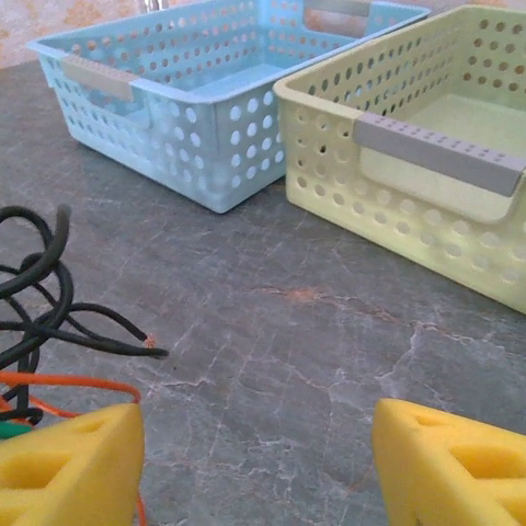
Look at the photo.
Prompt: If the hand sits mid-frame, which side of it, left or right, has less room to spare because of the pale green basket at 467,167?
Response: right

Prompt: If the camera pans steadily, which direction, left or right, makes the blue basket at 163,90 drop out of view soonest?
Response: right

